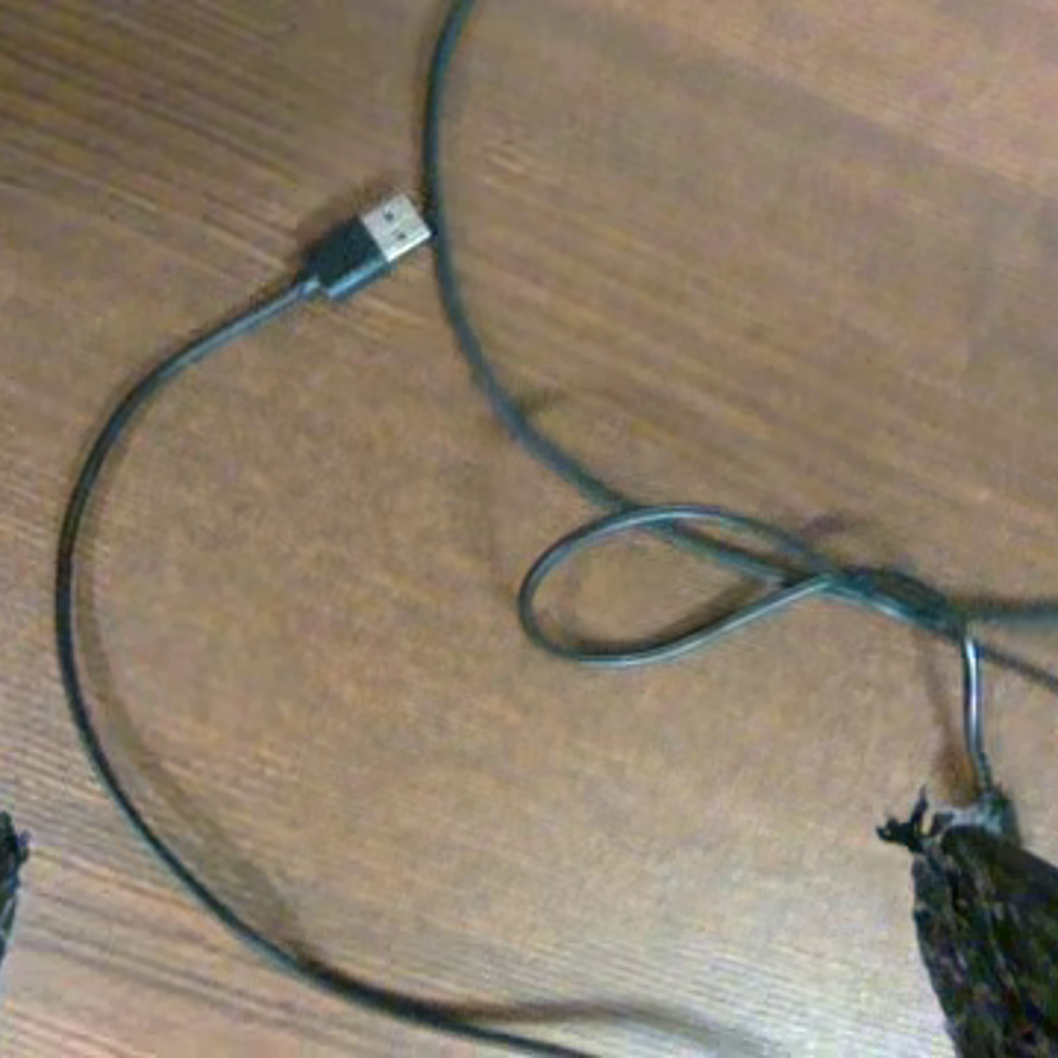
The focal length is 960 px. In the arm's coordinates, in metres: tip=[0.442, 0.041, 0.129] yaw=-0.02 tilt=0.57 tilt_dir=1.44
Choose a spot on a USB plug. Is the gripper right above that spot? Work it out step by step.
USB plug: pixel (357, 251)
Where the gripper would land: (442, 734)
Offset right in the picture ≈ -0.023 m
Offset up in the picture ≈ 0.115 m
Picture right, in the arm's axes = (cos(yaw), sin(yaw)) = (cos(-0.02), sin(-0.02)) = (1.000, -0.020)
Picture up, in the arm's axes = (-sin(yaw), cos(yaw)) = (0.020, 1.000)
Move = offset right × picture right + offset up × picture up = -0.023 × (1.000, -0.020) + 0.115 × (0.020, 1.000) = (-0.021, 0.115) m
New position = tip + move = (0.442, 0.041) + (-0.021, 0.115) = (0.421, 0.156) m
Distance to move = √((-0.021)² + 0.115²) = 0.117 m
Lined up (within 0.02 m)? 0.117 ≥ 0.02, so no
